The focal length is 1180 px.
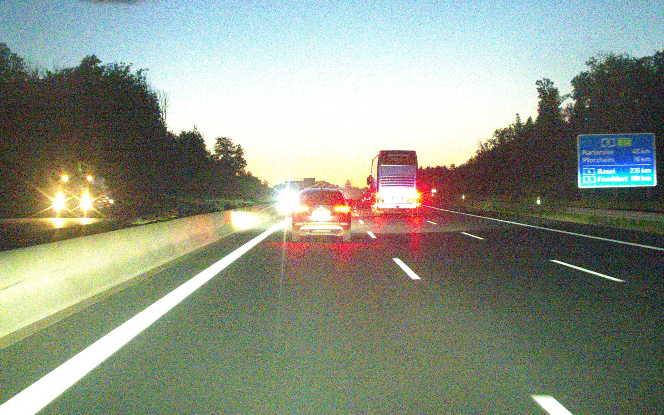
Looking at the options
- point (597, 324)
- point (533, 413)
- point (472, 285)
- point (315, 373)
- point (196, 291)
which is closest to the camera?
point (533, 413)

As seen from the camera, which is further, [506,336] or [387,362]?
[506,336]

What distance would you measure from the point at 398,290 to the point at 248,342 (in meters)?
6.85

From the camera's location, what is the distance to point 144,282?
1940cm

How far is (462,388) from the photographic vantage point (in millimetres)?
9458

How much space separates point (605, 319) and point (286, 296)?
4980 mm

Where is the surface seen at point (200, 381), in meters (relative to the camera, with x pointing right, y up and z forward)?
(-1.05, -1.43, 9.61)

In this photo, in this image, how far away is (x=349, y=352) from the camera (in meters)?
11.3

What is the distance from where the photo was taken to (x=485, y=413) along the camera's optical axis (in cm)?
831

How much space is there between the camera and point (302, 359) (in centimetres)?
1097

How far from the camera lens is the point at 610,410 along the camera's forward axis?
8521 mm

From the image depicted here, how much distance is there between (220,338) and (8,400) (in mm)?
3874

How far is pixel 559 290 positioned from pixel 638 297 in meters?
1.51

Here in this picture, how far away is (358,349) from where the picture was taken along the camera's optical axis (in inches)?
462

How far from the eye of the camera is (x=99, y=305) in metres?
15.8

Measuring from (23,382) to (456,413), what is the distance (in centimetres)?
346

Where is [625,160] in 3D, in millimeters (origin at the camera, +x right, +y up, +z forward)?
(16631, 2369, 66699)

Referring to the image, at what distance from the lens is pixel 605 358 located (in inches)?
442

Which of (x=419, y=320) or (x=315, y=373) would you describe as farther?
(x=419, y=320)

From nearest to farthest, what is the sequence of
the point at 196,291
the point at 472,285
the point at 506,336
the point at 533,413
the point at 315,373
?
1. the point at 533,413
2. the point at 315,373
3. the point at 506,336
4. the point at 196,291
5. the point at 472,285

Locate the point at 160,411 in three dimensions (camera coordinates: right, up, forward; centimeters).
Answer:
(-120, -146, 836)

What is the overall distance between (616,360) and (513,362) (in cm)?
99

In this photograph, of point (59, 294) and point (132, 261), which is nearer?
point (59, 294)
